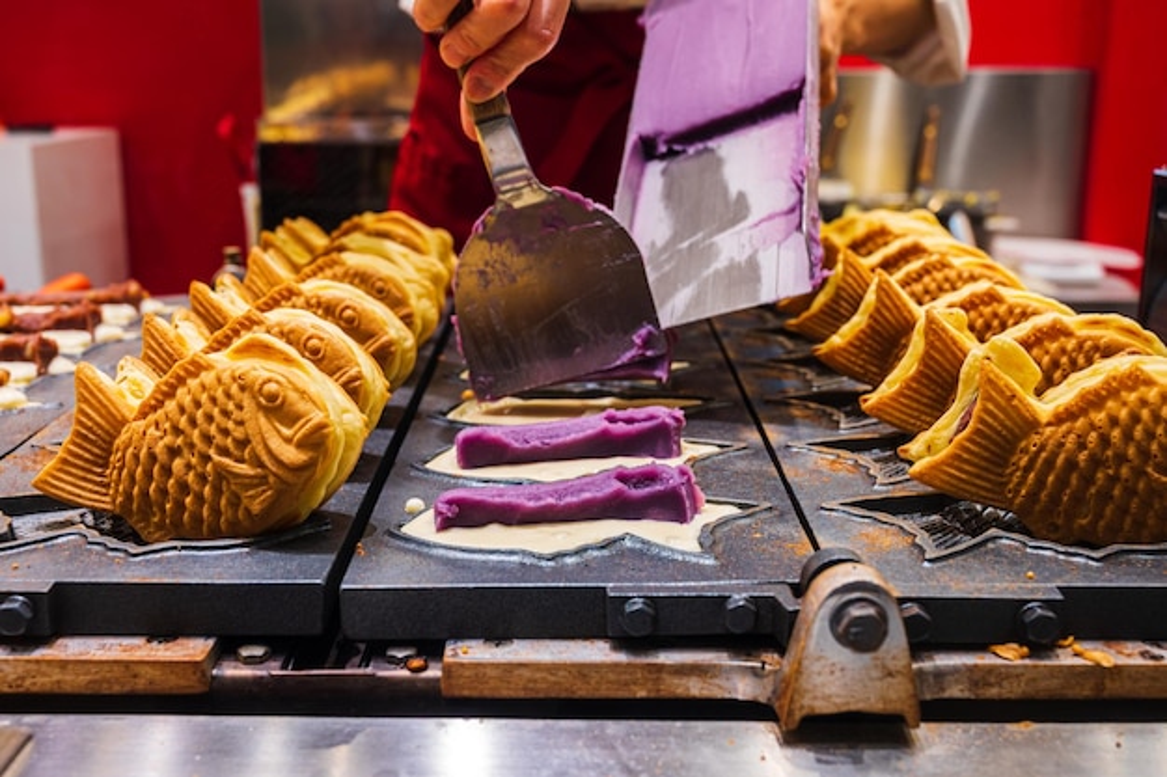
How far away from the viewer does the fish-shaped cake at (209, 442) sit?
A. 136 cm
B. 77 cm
B. 77 cm
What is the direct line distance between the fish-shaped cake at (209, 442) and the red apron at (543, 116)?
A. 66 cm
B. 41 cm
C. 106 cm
A. 66 cm
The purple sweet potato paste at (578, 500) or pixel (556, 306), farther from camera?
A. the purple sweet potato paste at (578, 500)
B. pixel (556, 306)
B. pixel (556, 306)
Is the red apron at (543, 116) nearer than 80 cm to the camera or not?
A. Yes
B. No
B. No
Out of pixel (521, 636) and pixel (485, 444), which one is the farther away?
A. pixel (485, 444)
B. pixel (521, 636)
A. pixel (485, 444)
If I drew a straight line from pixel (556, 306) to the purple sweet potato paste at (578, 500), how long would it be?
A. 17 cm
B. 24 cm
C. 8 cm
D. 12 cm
A. 17 cm
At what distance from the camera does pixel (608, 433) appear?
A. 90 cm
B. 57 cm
A. 90 cm
